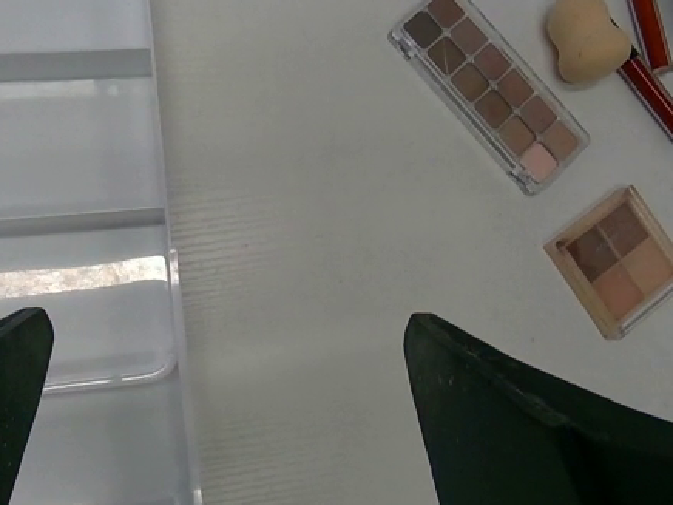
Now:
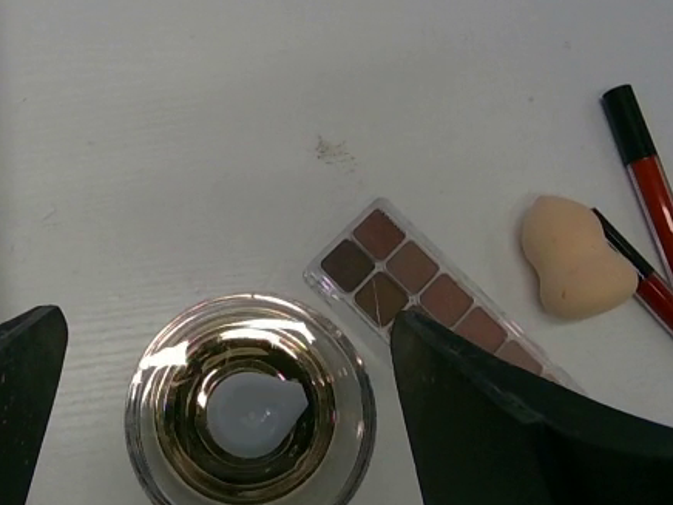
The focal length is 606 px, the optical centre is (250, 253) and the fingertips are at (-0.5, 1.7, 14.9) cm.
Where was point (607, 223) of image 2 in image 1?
[610, 14]
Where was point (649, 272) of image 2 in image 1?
[634, 54]
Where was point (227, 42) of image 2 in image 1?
out of view
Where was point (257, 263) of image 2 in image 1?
[356, 25]
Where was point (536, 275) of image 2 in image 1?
[556, 51]
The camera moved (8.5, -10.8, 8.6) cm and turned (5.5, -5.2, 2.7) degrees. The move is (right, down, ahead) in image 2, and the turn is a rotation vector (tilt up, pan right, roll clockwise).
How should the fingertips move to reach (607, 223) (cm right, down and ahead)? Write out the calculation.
Same point in image 1: (610, 14)
Lens distortion: small
With the camera's turn undone = (610, 14) rotated by (-5.5, 5.2, -2.7) degrees = (663, 49)
Parallax in y = 49 - 223 = -174 px
Pixels from centre = 49 - 253 = -204 px
Depth = (focal length · move down - pixels from centre · move ahead) / parallax = (606 · (-10.8) - (-204) · 8.6) / (-174) = (-6544.8 - (-1754.4)) / (-174) = -4790.4 / (-174) = 27.5 cm
Right of the camera ≈ 16.4 cm
Down from the camera ≈ -1.4 cm
Offset = (right, down, depth) - fingertips = (16.4, -1.4, 27.5) - (-0.5, 1.7, 14.9) = (16.9, -3.1, 12.6) cm
Between the fingers? no
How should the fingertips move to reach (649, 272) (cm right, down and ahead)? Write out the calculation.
Same point in image 1: (634, 54)
Lens distortion: small
With the camera's turn undone = (634, 54) rotated by (-5.5, 5.2, -2.7) degrees = (694, 87)
Parallax in y = 87 - 272 = -185 px
Pixels from centre = 87 - 253 = -166 px
Depth = (focal length · move down - pixels from centre · move ahead) / parallax = (606 · (-10.8) - (-166) · 8.6) / (-185) = (-6544.8 - (-1427.6)) / (-185) = -5117.2 / (-185) = 27.7 cm
Right of the camera ≈ 18.5 cm
Down from the camera ≈ 0.9 cm
Offset = (right, down, depth) - fingertips = (18.5, 0.9, 27.7) - (-0.5, 1.7, 14.9) = (19.0, -0.8, 12.8) cm
Between the fingers? no
